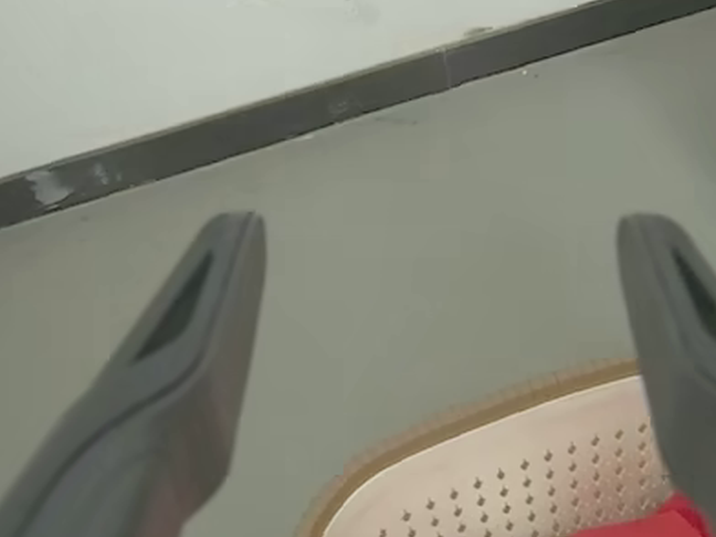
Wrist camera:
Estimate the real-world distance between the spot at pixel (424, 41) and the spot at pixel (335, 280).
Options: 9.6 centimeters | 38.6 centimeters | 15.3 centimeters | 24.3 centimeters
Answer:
24.3 centimeters
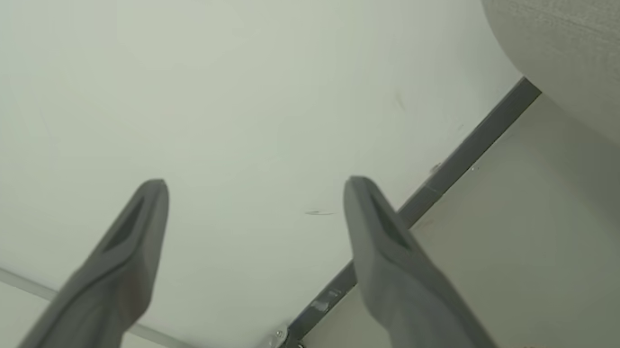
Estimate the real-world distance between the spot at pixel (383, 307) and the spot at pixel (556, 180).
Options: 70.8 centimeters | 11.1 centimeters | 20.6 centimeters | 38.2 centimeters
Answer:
70.8 centimeters
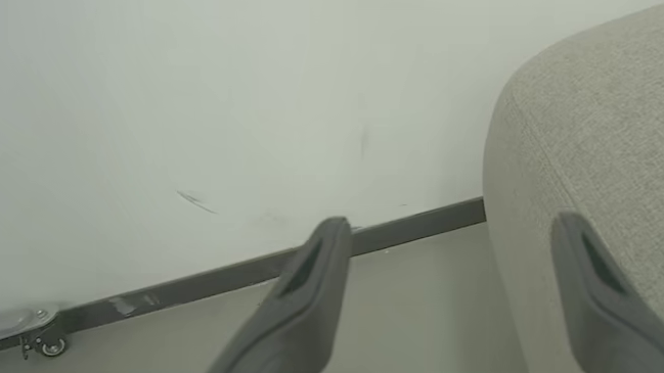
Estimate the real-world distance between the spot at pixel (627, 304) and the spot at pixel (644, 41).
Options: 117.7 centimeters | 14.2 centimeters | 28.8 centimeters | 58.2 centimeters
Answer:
28.8 centimeters
